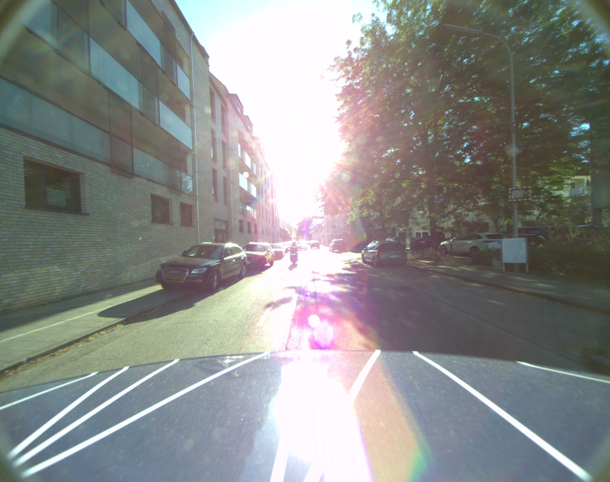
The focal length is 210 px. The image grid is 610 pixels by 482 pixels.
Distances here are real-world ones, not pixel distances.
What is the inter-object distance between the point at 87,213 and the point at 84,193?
0.61m

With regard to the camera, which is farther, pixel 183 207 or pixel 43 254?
pixel 183 207

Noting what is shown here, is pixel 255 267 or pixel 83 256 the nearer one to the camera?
pixel 83 256

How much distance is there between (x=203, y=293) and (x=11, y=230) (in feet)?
15.5

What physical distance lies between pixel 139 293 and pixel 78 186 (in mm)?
3777

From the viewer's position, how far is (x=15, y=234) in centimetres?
502

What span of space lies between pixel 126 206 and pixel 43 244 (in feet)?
9.31

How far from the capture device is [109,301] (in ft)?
21.3

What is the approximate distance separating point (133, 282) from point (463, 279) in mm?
12124

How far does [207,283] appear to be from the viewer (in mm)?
7117

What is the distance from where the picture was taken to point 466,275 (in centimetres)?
790

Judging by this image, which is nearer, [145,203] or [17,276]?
[17,276]

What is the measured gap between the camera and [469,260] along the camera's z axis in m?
11.8

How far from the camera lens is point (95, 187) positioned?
272 inches

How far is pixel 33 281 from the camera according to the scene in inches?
209

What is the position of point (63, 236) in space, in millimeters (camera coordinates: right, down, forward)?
(-6769, -186, 5970)

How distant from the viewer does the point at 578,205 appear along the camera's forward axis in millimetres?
25050

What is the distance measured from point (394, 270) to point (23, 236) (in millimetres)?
12694

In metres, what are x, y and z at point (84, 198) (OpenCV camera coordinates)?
(-6.80, -1.38, 6.56)

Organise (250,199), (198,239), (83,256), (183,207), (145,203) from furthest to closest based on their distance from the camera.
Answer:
1. (250,199)
2. (198,239)
3. (183,207)
4. (145,203)
5. (83,256)

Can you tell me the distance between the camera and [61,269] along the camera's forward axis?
19.3 feet

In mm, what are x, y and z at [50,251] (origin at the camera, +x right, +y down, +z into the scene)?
(-6775, 210, 5679)

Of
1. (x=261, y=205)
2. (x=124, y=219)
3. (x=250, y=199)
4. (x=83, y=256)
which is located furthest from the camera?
(x=261, y=205)
